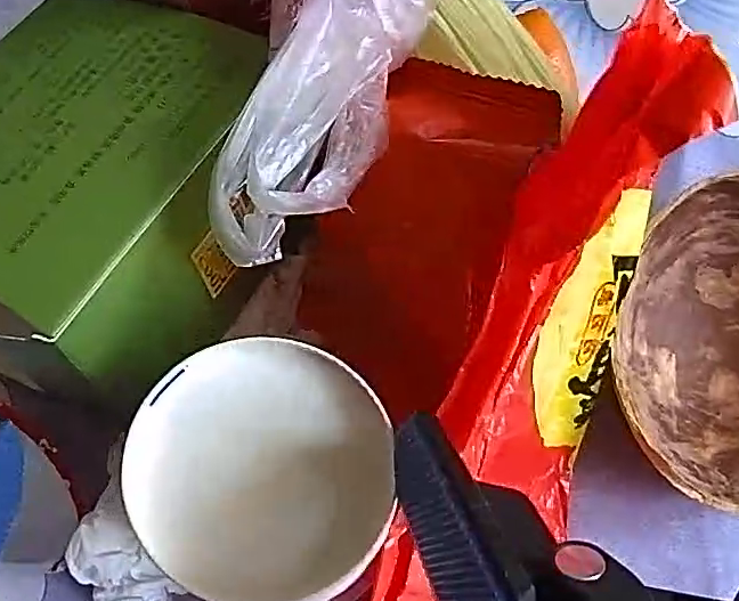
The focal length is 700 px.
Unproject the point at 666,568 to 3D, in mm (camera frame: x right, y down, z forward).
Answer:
(93, 80, 189)

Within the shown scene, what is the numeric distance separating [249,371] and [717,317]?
157 millimetres

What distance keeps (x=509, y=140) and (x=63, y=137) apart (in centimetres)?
10.0

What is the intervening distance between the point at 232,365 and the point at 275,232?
31 mm

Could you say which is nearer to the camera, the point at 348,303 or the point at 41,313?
the point at 41,313

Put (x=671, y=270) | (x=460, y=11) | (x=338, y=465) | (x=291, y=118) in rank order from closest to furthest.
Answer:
(x=338, y=465)
(x=291, y=118)
(x=460, y=11)
(x=671, y=270)

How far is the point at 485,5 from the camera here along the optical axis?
0.17 m

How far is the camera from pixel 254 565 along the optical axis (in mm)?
117

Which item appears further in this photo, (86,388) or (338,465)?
(86,388)

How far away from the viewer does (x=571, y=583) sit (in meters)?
0.08

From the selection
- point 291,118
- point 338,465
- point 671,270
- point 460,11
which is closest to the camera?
point 338,465

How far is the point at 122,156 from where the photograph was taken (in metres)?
0.14

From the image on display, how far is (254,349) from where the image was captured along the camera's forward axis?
0.13m

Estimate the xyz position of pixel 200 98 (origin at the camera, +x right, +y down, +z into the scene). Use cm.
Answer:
(-3.7, -4.6, 15.1)

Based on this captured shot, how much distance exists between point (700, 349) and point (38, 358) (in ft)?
0.62

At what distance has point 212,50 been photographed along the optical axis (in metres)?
0.16

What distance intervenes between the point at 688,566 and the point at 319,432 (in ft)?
0.45

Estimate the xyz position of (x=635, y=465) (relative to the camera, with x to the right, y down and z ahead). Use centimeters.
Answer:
(8.2, 4.9, 19.8)

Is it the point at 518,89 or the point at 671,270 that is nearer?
the point at 518,89

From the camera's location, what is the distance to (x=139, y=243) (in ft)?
0.46

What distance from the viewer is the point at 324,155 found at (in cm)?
14.8

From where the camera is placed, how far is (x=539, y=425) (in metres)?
0.16

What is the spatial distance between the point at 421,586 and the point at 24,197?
121mm
